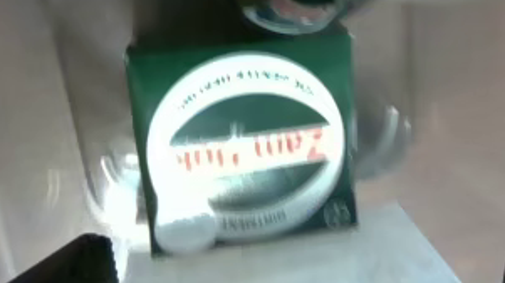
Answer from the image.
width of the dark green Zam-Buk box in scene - 2.3 inches.
